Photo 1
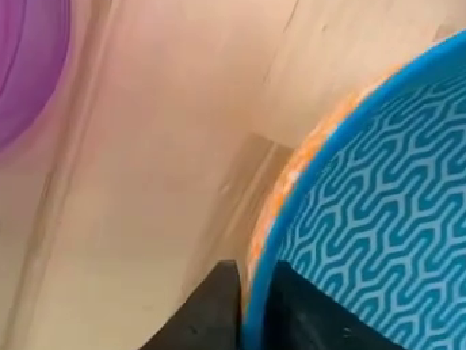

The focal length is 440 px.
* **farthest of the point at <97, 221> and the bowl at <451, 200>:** point at <97, 221>
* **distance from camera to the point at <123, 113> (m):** 0.158
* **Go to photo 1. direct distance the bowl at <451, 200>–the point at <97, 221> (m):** 0.119
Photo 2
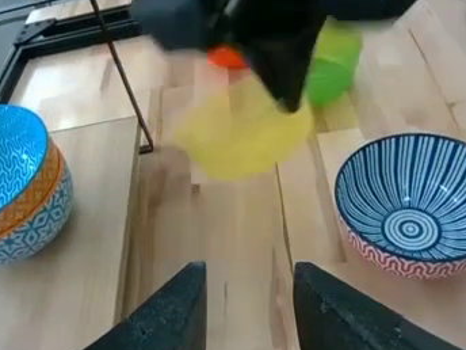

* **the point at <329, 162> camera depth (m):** 0.436
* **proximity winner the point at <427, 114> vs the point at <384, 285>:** point at <384, 285>
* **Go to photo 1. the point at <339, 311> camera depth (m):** 0.078
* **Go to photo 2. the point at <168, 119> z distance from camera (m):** 0.526
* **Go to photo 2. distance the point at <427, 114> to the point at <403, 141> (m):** 0.120
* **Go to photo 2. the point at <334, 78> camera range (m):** 0.478
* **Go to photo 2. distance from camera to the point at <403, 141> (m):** 0.361
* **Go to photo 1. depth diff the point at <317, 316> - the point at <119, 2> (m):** -0.079
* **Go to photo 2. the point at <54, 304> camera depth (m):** 0.331
